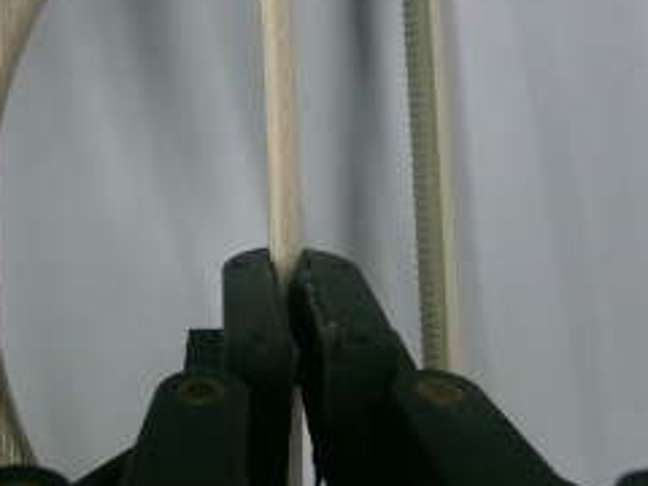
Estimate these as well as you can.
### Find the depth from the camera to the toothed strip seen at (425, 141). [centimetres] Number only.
17.8

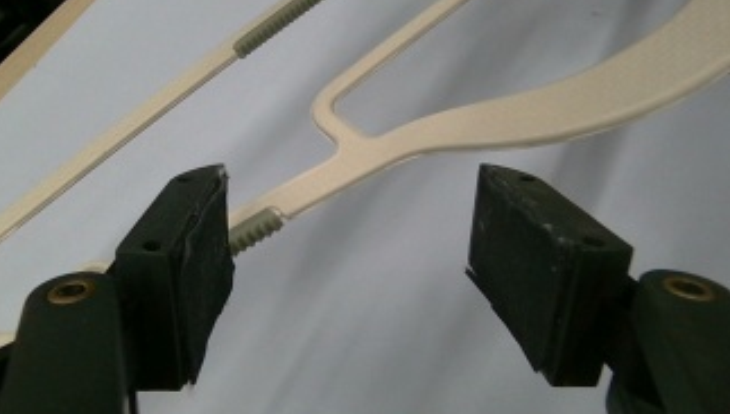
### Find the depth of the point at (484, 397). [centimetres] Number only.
16.8

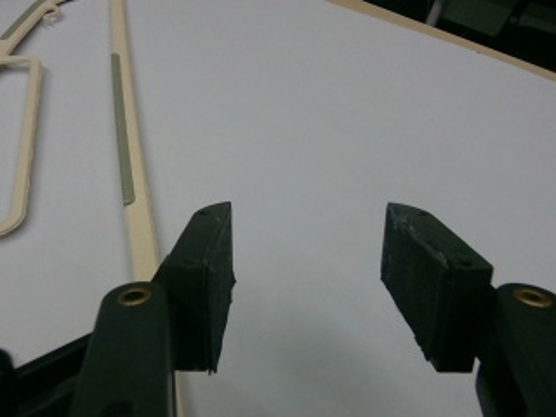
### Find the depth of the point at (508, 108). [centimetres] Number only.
31.9

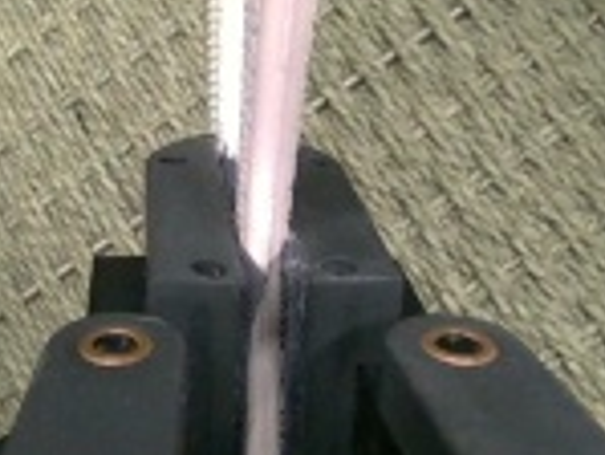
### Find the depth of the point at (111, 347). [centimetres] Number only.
7.8

